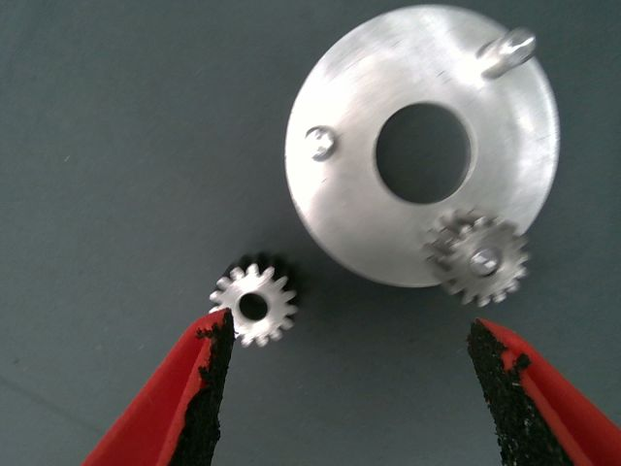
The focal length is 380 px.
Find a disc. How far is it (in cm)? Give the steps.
Location: (335, 204)
Opposite edges: (300, 214), (541, 68)
Span in pixels = √((541 − 300)² + (214 − 68)²) = 282 px
Real span ≈ 13.5 cm
Depth = focal length × real span / span in pixels = 380 × 13.5 / 282 = 18.2 cm
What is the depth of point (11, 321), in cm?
19.9
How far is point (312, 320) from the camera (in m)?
0.20
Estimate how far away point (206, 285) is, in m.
0.20
